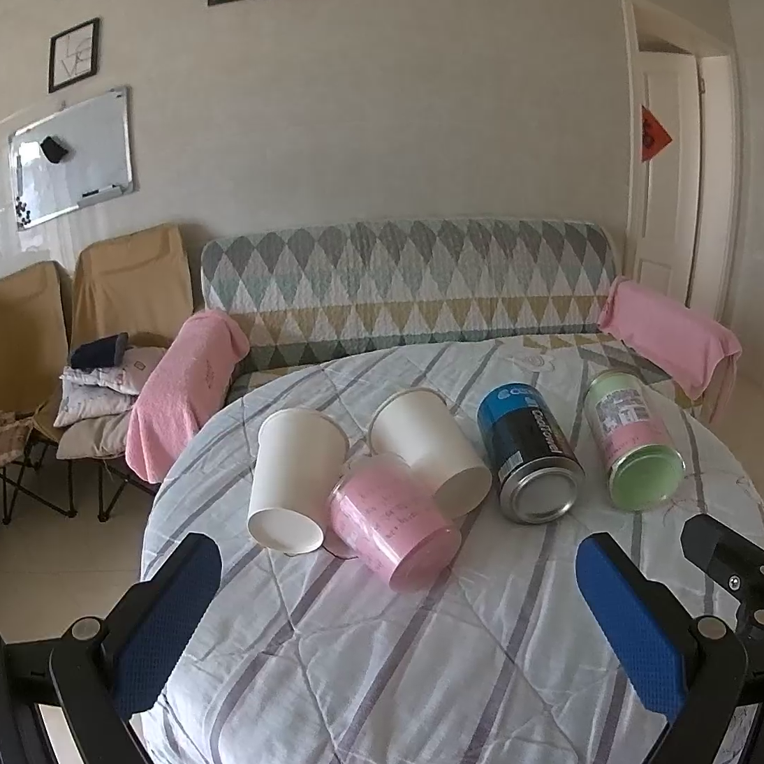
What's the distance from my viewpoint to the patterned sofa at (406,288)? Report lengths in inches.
54.6
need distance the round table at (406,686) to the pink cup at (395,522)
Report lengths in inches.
3.7
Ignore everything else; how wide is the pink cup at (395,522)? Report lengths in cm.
5.8
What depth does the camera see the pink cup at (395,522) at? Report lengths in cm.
23.7
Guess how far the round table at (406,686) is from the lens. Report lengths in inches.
7.6
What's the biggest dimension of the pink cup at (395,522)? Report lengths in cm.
8.4
